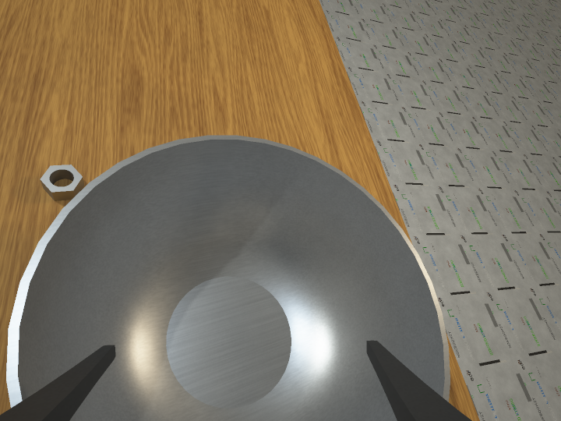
How far away does the nut @ [59, 175] sit from the point where this was shot (millimeters)? Number only.
223
the depth at point [17, 93] (millimeters)? Number only.
249
Point [201, 205] — depth (millimeters)? Number only.
214
the depth at the bowl @ [226, 291] (millimeters)? Number only.
221
If I'm looking through this camera, how far away is point [354, 19] (millimeters)? Number only.
2199
